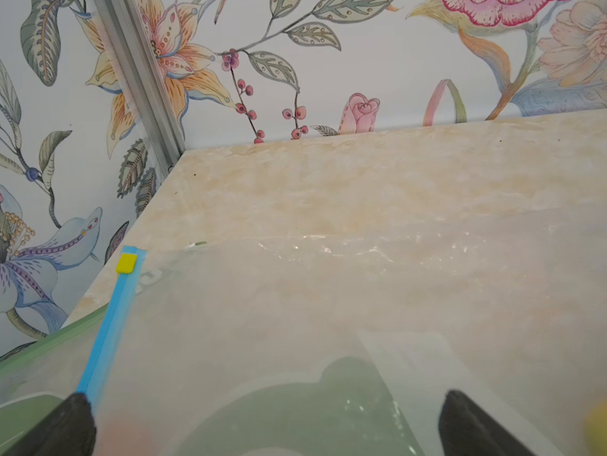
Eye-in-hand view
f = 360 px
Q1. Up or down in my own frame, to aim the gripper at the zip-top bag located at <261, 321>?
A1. down

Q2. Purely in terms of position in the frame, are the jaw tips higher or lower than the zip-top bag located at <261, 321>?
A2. lower

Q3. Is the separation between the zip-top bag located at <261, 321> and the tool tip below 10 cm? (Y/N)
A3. N

